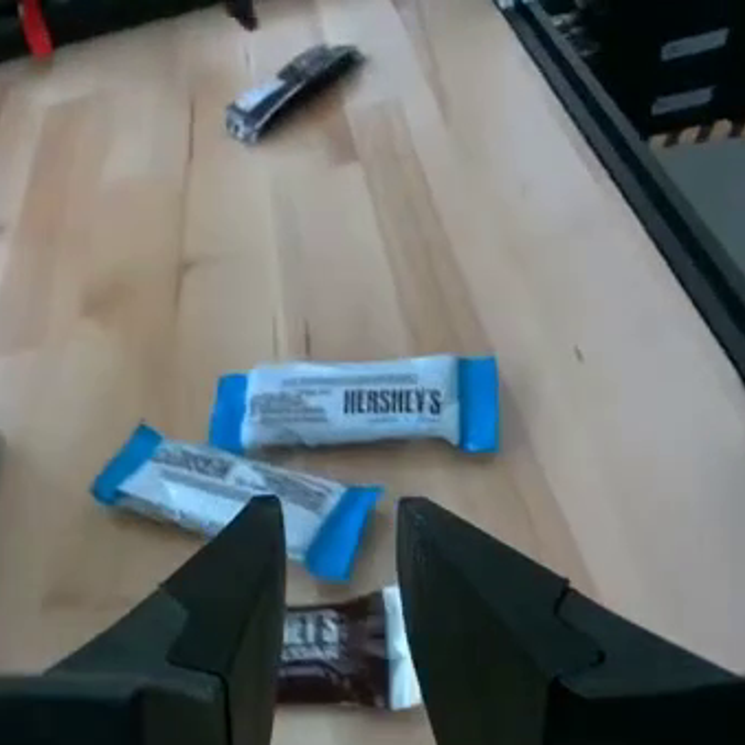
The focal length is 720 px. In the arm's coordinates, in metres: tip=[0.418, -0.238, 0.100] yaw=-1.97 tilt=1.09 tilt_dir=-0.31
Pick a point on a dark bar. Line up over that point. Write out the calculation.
Dark bar: at (335, 651)
Going straight down, the gripper lands at: (384, 728)
Error right in the image ≈ -0.011 m
Error up in the image ≈ 0.017 m
Image right, in the arm's axes = (cos(yaw), sin(yaw)) = (cos(-1.97), sin(-1.97)) = (-0.389, -0.921)
Image up, in the arm's axes = (-sin(yaw), cos(yaw)) = (0.921, -0.389)
Move = error right × image right + error up × image up = -0.011 × (-0.389, -0.921) + 0.017 × (0.921, -0.389) = (0.020, 0.004) m
Target = tip + move = (0.418, -0.238) + (0.020, 0.004) = (0.438, -0.234) m
Distance to move = √(0.020² + 0.004²) = 0.02040 m
Lined up before the move (within 0.02 m)? 0.02040 ≥ 0.02, so no
